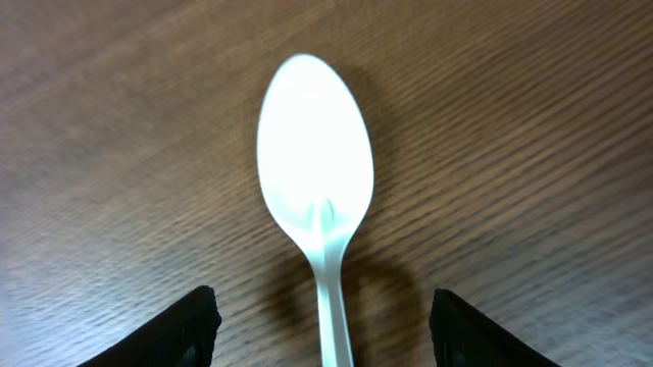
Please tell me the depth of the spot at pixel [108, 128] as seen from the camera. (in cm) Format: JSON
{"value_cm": 13.2}
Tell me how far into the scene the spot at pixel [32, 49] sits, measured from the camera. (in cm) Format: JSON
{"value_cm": 14.5}
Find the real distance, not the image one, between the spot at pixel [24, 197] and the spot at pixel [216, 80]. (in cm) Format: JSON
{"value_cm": 9.1}
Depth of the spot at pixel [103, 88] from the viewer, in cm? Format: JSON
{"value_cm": 13.6}
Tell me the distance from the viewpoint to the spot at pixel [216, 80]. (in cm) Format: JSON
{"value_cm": 12.9}
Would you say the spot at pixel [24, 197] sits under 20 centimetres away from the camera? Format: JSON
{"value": true}
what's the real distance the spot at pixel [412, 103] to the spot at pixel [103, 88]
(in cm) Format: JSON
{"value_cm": 12.5}
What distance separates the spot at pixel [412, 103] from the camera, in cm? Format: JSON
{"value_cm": 11.7}
